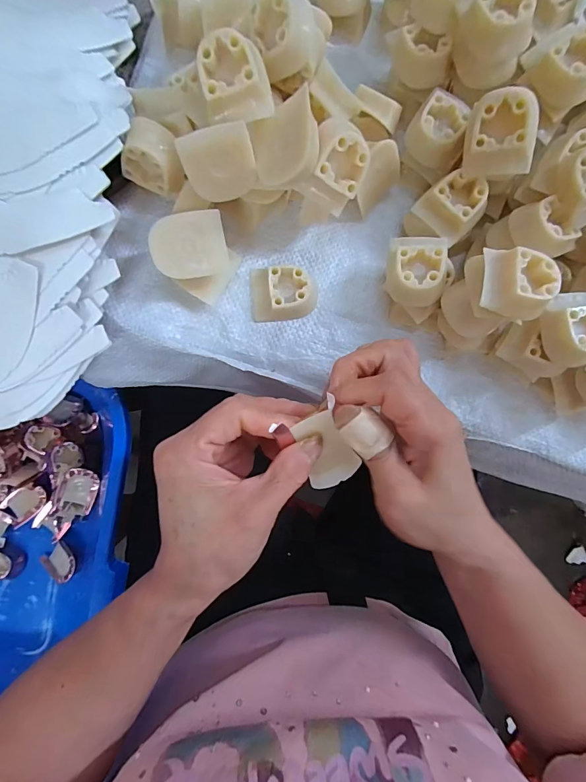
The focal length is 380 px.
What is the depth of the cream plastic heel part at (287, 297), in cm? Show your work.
Opposite edges: (250, 294), (317, 294)
True size ≈ 4.7 cm
Size in pixels = 317 − 250 = 67 px
Depth = focal length × true size / size in pixels = 380 × 4.7 / 67 = 26.7 cm
